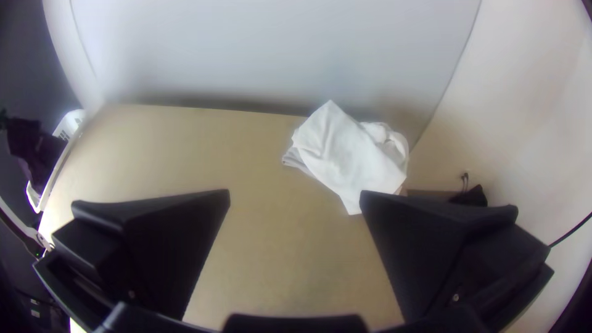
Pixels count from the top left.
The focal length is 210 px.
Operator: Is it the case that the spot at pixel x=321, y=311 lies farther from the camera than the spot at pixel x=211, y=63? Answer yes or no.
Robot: No
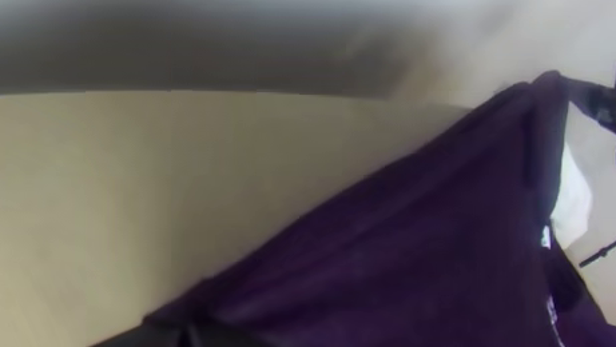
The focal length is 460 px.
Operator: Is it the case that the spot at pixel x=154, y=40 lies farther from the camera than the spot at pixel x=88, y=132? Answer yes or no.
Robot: Yes
